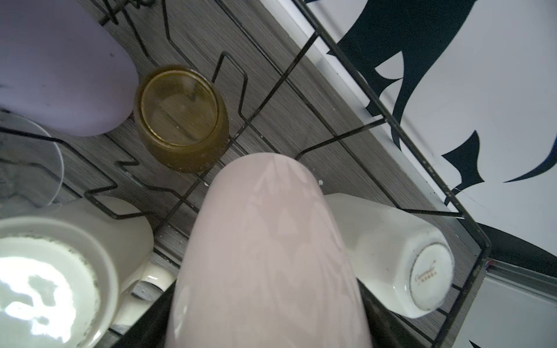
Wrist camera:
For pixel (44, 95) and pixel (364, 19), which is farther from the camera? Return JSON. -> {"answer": "pixel (364, 19)"}
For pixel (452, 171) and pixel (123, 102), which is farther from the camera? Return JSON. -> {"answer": "pixel (452, 171)"}
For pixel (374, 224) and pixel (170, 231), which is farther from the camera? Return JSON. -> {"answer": "pixel (170, 231)"}
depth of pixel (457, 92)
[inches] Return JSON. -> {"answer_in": 8.7}
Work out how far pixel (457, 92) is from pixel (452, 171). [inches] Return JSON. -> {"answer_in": 5.5}
